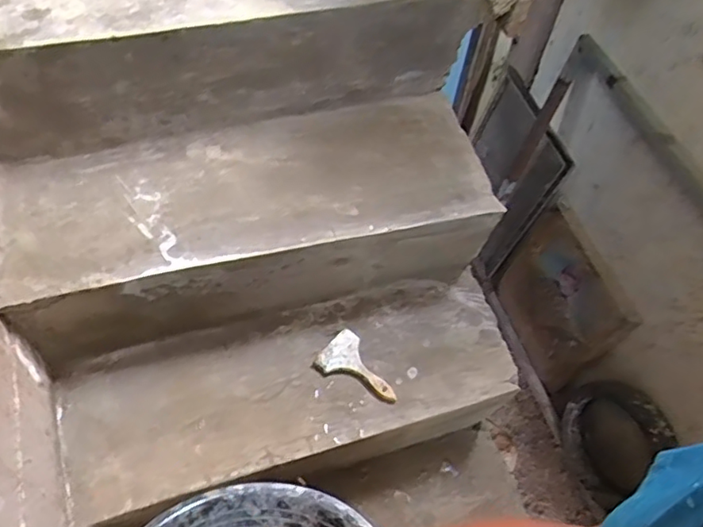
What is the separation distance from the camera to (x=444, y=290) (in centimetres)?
124.3

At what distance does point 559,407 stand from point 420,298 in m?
1.374

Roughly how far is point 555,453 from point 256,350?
1.611 meters

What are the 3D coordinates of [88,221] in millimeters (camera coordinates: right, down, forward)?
(-439, -70, 991)

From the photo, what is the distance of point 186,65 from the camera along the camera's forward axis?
39.73 inches

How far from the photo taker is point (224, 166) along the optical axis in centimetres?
108.1

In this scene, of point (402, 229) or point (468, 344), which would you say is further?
point (468, 344)

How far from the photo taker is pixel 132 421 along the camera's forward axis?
3.456 feet

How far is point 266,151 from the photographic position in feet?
3.669

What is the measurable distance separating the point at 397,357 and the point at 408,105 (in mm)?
494

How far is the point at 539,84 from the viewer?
7.855 ft

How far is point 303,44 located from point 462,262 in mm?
517

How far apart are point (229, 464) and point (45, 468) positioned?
286 millimetres

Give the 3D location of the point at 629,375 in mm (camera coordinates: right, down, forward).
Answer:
(991, 397, 2045)

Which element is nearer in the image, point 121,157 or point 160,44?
point 160,44

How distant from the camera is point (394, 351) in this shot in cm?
114.8

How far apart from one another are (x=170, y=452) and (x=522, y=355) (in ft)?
5.693

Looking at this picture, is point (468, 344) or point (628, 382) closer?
point (468, 344)

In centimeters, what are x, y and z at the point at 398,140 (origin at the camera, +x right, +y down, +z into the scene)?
(9.1, -23.6, 113.5)

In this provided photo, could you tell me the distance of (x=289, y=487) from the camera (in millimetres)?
698

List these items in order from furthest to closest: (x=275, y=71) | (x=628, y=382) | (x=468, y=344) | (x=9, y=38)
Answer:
1. (x=628, y=382)
2. (x=468, y=344)
3. (x=275, y=71)
4. (x=9, y=38)

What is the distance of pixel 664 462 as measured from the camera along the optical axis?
0.407 m

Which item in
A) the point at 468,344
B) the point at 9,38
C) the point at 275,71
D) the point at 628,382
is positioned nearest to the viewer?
the point at 9,38
